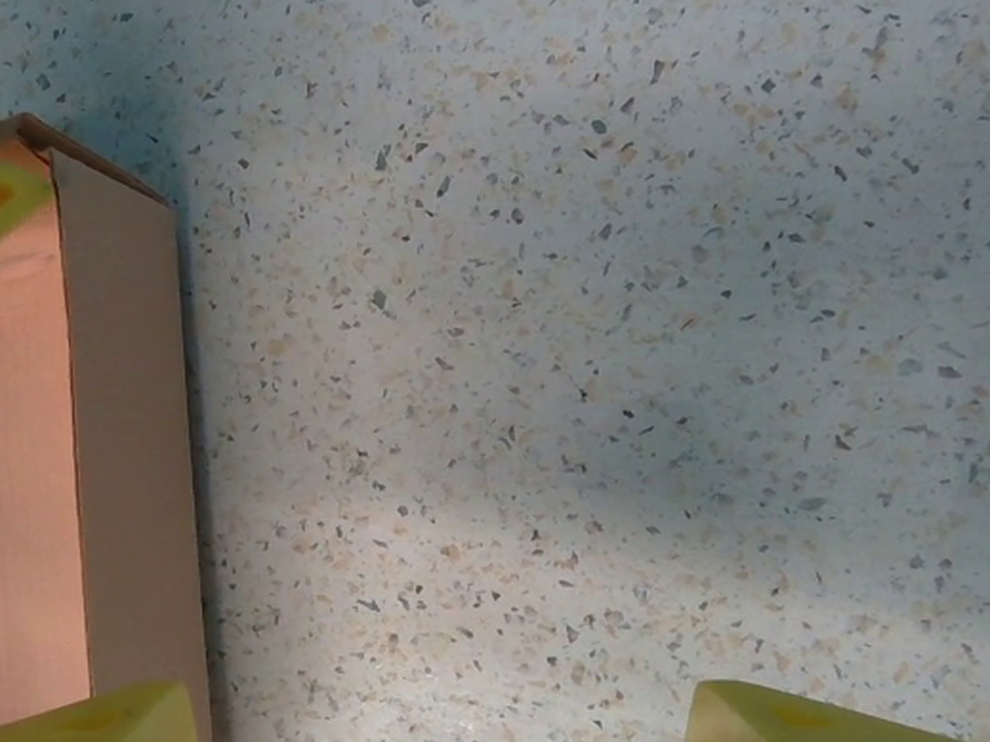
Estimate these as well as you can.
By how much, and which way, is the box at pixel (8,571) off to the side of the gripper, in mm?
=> 112 to the left
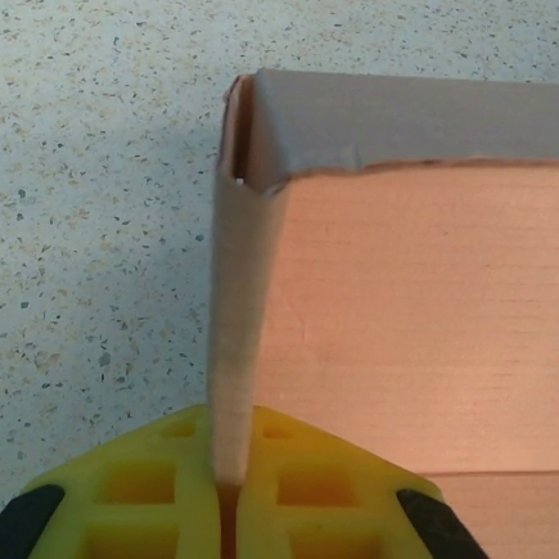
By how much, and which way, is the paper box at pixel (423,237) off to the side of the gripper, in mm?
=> 36 to the right
